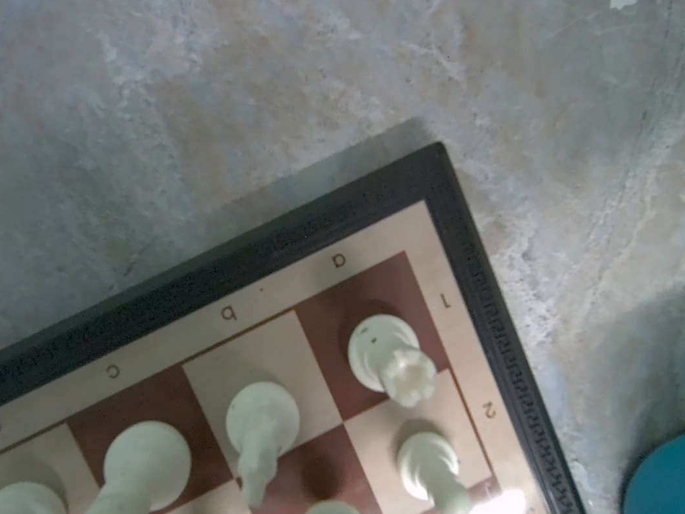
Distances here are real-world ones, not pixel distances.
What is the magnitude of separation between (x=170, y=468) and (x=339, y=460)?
42 millimetres

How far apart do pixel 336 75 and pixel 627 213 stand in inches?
3.79

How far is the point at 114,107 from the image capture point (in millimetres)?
119

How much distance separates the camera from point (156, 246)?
0.397ft

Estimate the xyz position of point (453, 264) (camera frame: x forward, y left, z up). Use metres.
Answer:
(0.117, -0.029, -0.002)

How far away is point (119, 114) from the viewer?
0.12 meters

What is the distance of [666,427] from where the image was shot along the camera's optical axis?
5.58 inches

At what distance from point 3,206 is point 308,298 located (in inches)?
3.35

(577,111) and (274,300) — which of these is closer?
(274,300)

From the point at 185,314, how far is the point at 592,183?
0.404ft

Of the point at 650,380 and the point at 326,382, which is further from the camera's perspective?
the point at 650,380

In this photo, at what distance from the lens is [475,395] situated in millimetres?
118

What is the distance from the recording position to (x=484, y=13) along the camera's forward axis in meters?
0.13

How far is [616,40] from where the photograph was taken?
13.7 cm

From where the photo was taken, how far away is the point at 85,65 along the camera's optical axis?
118 mm

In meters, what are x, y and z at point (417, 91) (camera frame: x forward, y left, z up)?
(0.130, -0.021, 0.044)

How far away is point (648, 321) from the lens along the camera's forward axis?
0.14 meters

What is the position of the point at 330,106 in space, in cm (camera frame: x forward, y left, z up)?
(12.6, 0.4, 3.9)

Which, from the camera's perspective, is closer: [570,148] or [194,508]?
[194,508]

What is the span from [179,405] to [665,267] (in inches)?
5.86

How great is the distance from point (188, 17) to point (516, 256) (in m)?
0.11
